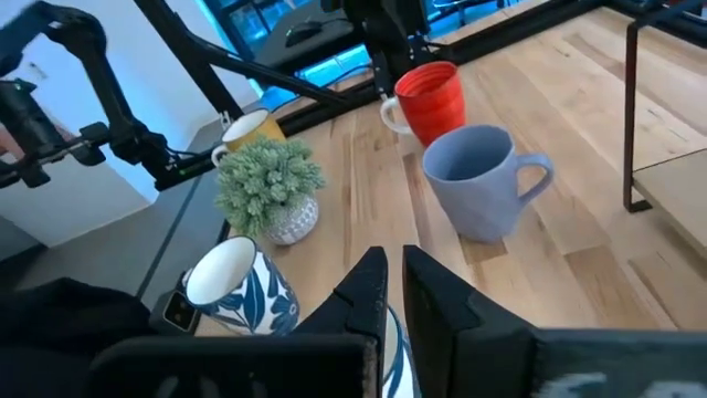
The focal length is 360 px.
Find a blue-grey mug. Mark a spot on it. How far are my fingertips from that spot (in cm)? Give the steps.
Where the fingertips would meet: pixel (395, 261), depth: about 10.9 cm
Blue-grey mug: pixel (472, 164), depth: about 39.5 cm
Forward = object depth - fingertip depth = 39.5 - 10.9 = 28.6 cm
Right of the fingertips: about 11.3 cm
Down from the fingertips: about -5.8 cm
Straight-line distance = sqrt(forward^2 + right^2 + down^2) = sqrt(28.6^2 + 11.3^2 + (-5.8)^2) = 31.3 cm
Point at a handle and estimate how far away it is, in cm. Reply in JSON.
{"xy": [393, 127], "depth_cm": 59.6}
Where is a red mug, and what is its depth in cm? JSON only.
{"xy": [428, 97], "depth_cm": 45.5}
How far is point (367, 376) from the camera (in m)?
0.036
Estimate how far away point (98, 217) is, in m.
3.142
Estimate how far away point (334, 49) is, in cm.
101.2
